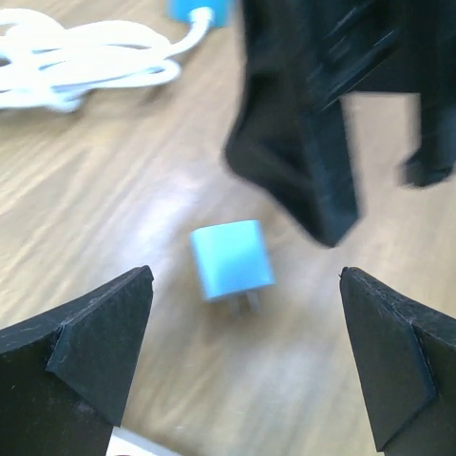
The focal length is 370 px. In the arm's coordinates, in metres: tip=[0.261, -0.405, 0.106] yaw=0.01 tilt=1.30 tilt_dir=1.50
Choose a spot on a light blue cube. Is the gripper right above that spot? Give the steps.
Light blue cube: pixel (234, 266)
Going straight down, the gripper lands at: (212, 315)
Offset right in the image ≈ 0.007 m
Offset up in the image ≈ 0.024 m
Image right, in the arm's axes = (cos(yaw), sin(yaw)) = (cos(0.01), sin(0.01)) = (1.000, 0.010)
Image up, in the arm's axes = (-sin(yaw), cos(yaw)) = (-0.010, 1.000)
Move = offset right · image right + offset up · image up = 0.007 · (1.000, 0.010) + 0.024 · (-0.010, 1.000) = (0.007, 0.024) m
New position = tip + move = (0.261, -0.405) + (0.007, 0.024) = (0.268, -0.381) m
Distance to move = √(0.007² + 0.024²) = 0.025 m
Lined up (within 0.02 m)? 0.025 ≥ 0.02, so no
